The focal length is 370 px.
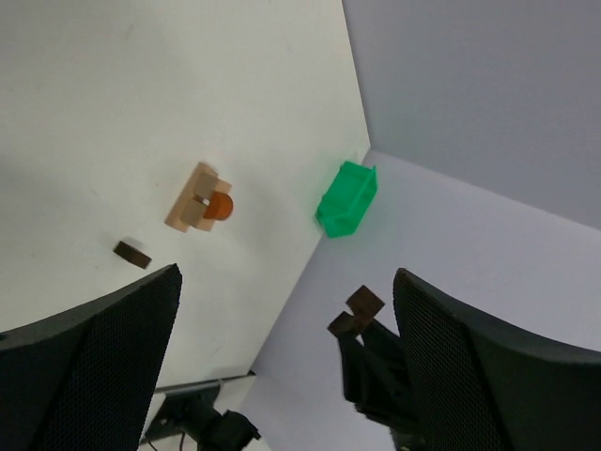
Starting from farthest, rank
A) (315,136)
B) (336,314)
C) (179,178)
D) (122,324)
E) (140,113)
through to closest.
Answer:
(336,314)
(315,136)
(179,178)
(140,113)
(122,324)

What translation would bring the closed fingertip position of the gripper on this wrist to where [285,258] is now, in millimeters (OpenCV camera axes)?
(-24, 53, 690)

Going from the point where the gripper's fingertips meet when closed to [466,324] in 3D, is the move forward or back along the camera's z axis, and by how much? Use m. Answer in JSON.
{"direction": "back", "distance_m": 0.063}

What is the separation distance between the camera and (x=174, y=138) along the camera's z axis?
41.6 cm

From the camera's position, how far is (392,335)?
0.387 m

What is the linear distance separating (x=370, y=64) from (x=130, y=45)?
1.730 ft

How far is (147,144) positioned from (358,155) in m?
0.672

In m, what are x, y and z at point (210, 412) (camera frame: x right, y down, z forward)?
(-0.166, 0.347, 0.687)

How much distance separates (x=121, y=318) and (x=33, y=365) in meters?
0.032

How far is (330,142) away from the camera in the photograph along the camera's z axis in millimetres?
783

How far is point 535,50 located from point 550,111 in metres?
0.131

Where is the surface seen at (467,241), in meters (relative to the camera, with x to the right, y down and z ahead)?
(0.421, 0.035, 0.917)

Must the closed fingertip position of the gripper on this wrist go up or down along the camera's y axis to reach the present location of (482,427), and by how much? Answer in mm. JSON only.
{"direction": "down", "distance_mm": 23}

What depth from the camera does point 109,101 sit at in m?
0.334

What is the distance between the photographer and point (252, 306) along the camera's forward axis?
0.791m

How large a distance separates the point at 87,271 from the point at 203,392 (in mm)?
441

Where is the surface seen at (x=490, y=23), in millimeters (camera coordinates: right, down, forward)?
(273, -292, 518)

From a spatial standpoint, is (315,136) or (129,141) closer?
(129,141)

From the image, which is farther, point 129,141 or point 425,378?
point 129,141

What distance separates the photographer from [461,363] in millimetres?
83

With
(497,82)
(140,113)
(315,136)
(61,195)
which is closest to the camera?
(61,195)

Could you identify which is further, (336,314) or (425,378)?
(336,314)

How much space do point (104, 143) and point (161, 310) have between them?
0.917 feet

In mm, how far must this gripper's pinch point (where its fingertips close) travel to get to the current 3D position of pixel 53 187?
279

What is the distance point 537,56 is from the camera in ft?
1.733

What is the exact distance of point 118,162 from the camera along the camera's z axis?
36.8 centimetres

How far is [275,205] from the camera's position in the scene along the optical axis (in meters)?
0.691
